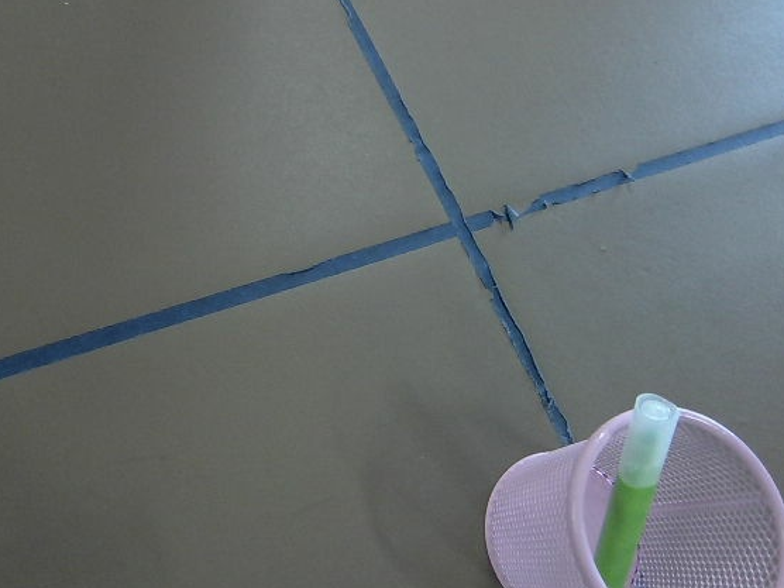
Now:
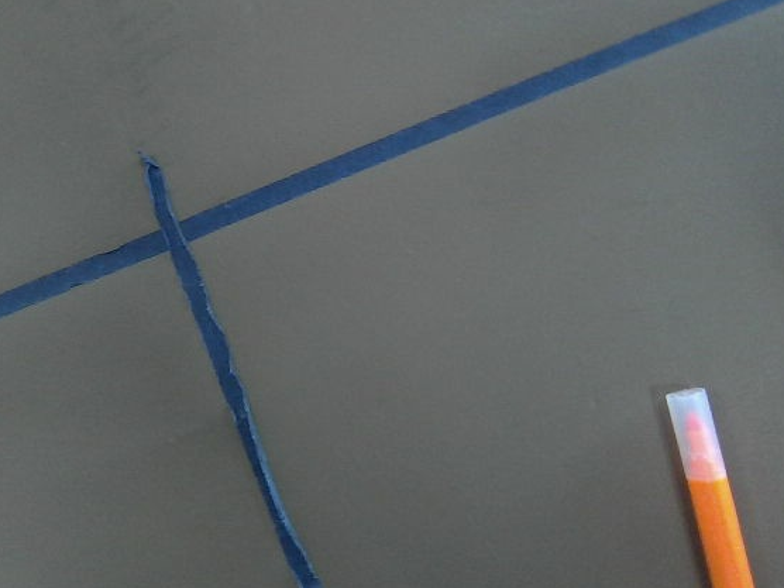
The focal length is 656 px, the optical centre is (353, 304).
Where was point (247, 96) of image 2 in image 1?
out of view
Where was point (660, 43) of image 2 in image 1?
[173, 321]
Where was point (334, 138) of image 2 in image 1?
out of view
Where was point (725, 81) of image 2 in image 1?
[226, 355]
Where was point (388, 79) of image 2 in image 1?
out of view
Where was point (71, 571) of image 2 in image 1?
out of view
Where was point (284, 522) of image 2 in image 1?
out of view
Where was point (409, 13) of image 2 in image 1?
out of view
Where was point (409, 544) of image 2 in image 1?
out of view
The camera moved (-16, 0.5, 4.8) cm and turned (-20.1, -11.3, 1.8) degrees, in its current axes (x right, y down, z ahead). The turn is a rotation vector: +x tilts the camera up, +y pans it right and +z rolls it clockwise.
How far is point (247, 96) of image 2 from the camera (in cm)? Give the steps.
In image 1: out of view, so can't triangulate
Estimated depth ≈ 28.8 cm
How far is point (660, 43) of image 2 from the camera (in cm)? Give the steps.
In image 1: (173, 321)
Lens distortion: small
With the camera's turn undone = (173, 321) rotated by (20.1, 11.3, -1.8) degrees = (299, 90)
Disparity in x = 299 - 660 = -361 px
Pixels from centre = 299 - 353 = -54 px
Depth = (focal length * move right - pixels from centre * move ahead) / disparity = (656 * (-16) - (-54) * 4.8) / (-361) = (-10496 - (-259.2)) / (-361) = -10236.8 / (-361) = 28.4 cm
